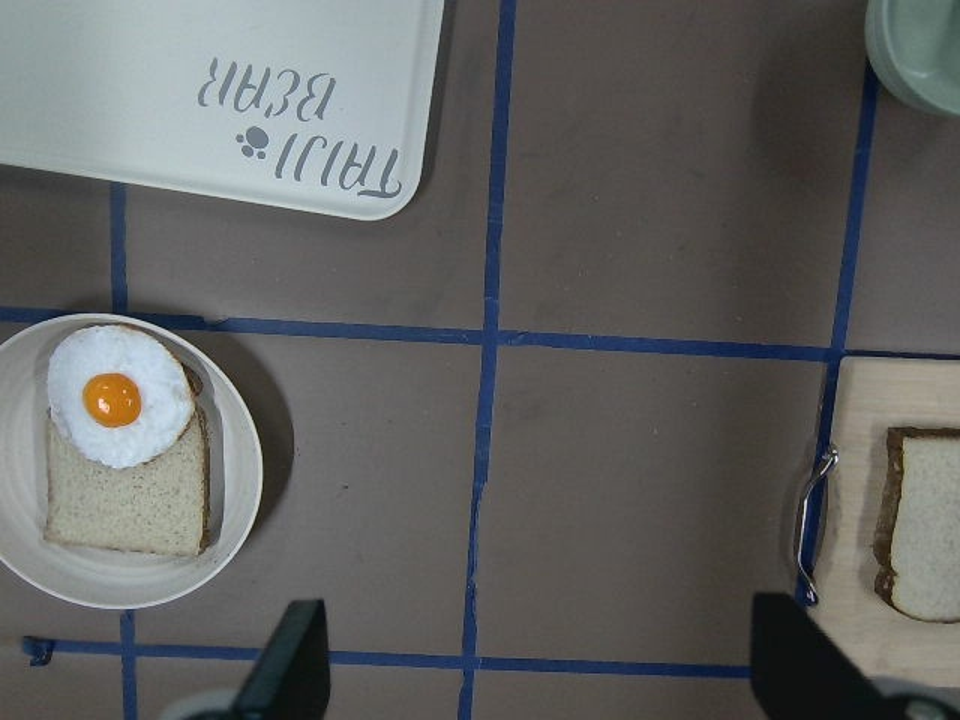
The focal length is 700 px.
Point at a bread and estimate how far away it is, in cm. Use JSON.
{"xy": [918, 525], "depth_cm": 47.0}
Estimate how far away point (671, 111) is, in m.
0.45
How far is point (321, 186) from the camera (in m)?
0.45
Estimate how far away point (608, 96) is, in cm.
44.6
